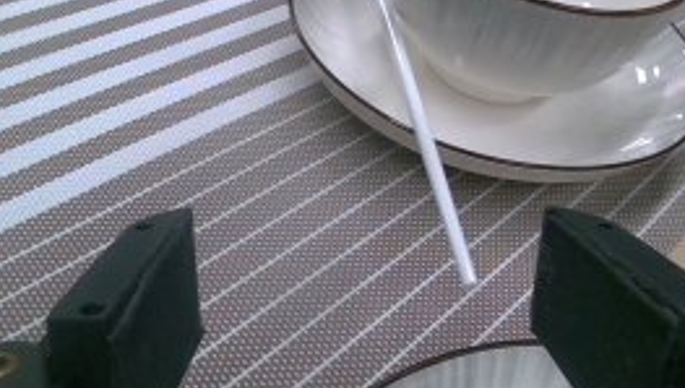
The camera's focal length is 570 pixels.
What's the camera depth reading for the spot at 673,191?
roughly 24.7 centimetres

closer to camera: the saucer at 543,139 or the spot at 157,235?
the spot at 157,235

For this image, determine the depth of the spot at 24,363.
roughly 6.1 centimetres

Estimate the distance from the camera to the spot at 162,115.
roughly 22.7 centimetres

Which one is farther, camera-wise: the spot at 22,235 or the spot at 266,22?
the spot at 266,22

